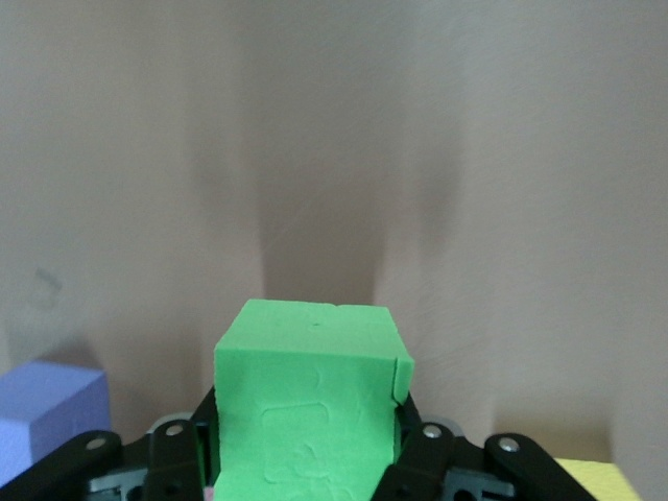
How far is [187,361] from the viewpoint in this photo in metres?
0.259

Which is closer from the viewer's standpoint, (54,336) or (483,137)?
(483,137)

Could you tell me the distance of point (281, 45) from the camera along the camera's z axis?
0.693ft

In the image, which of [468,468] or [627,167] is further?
[627,167]

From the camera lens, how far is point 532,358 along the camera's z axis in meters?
0.223

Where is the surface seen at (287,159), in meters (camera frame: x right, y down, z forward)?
(-0.027, -0.053, 0.223)

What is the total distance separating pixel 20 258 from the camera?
26.3 cm

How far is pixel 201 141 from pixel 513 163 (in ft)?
0.553

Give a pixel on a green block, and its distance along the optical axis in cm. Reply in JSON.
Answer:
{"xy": [308, 397], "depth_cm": 12.3}

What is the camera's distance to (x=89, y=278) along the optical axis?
10.16 inches

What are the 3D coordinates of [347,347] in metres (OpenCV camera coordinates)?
(0.003, 0.029, 0.128)

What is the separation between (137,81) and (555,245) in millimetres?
246

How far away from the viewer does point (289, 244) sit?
232 mm

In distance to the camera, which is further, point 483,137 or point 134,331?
point 134,331

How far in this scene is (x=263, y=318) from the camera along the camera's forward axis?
0.148 meters

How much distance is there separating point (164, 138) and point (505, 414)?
25.3 cm

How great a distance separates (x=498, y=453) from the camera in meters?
0.102

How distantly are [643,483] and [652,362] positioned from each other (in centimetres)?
7.3
